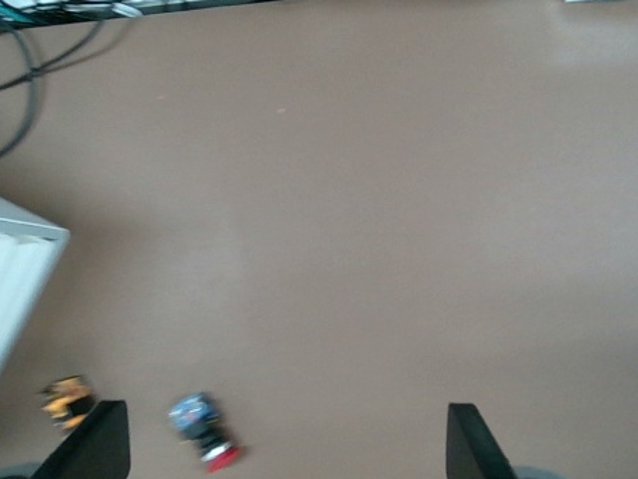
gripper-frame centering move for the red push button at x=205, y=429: left: 10.9 centimeters, down: 17.7 centimeters
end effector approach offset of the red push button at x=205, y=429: 37.6 centimeters
